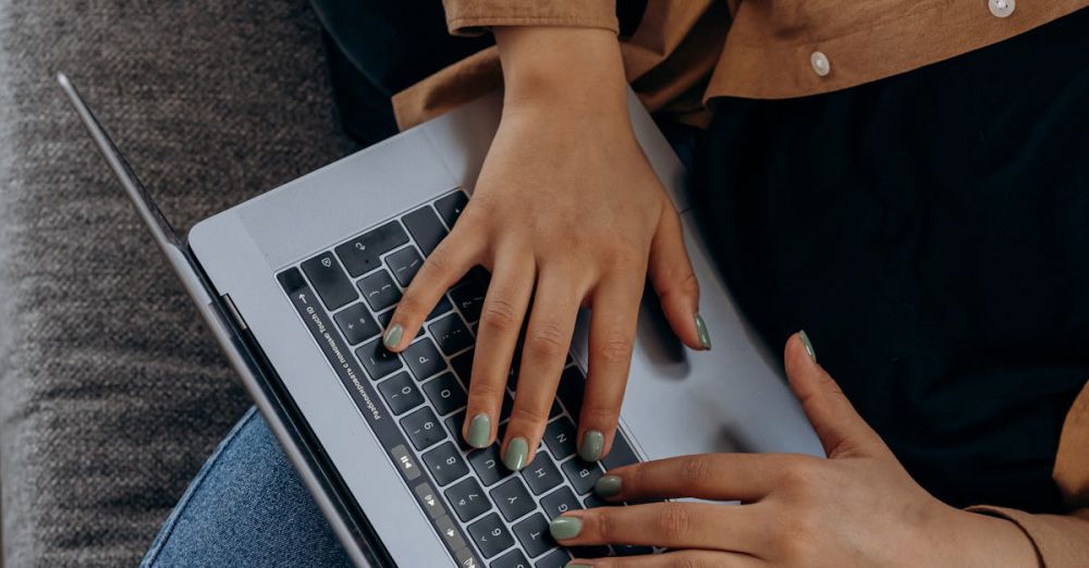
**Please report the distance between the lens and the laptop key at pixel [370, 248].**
Estimated at 27.1 inches.

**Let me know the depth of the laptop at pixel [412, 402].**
About 26.0 inches.

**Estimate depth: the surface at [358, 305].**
Maybe 26.6 inches.

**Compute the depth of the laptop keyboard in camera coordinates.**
The depth is 26.2 inches.

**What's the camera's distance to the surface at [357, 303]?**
Depth: 26.6 inches.

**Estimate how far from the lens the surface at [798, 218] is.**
About 28.7 inches.

